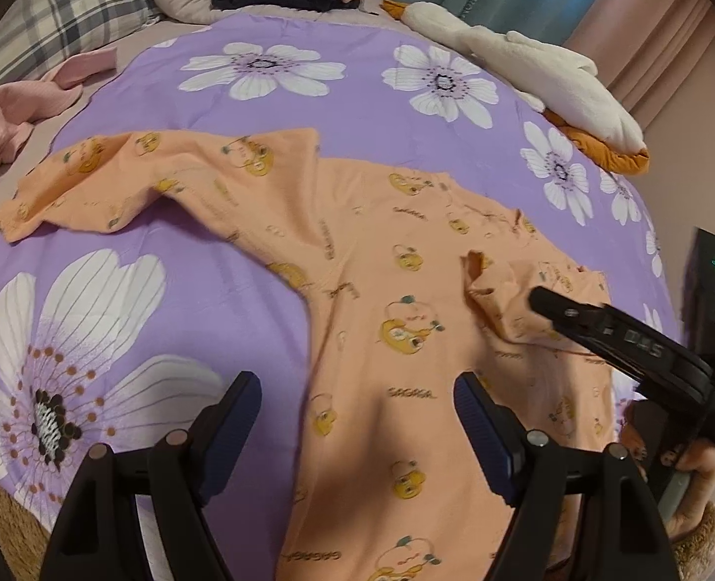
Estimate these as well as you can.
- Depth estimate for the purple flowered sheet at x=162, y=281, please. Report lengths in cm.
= 16.0
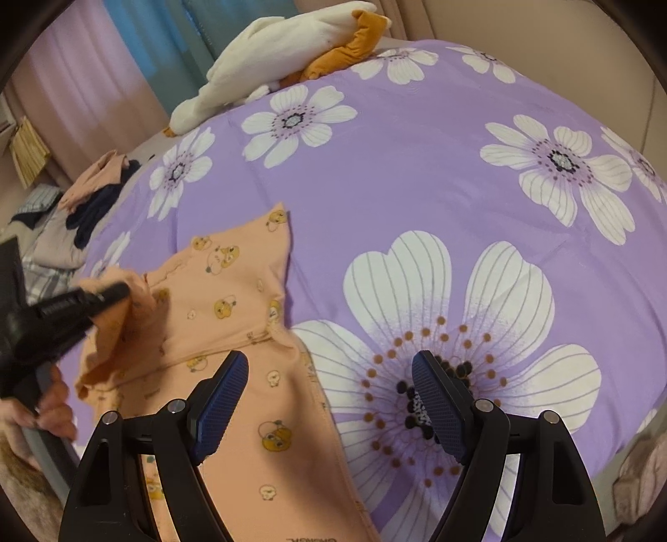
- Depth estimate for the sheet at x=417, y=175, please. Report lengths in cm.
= 25.3
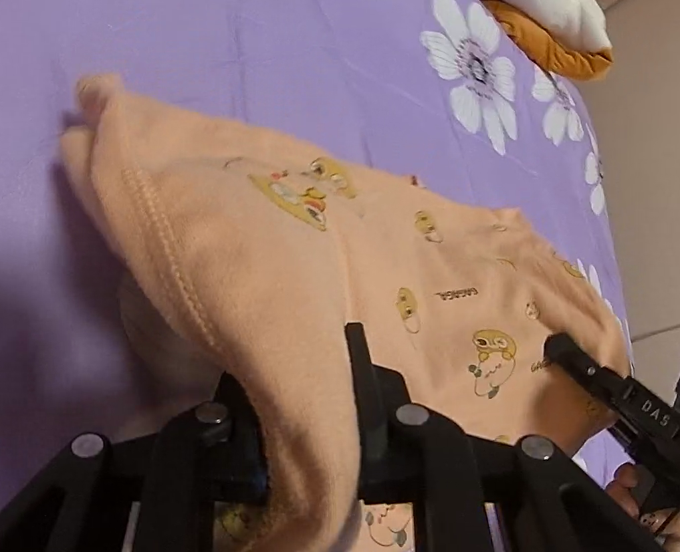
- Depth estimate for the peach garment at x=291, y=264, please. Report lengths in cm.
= 9.8
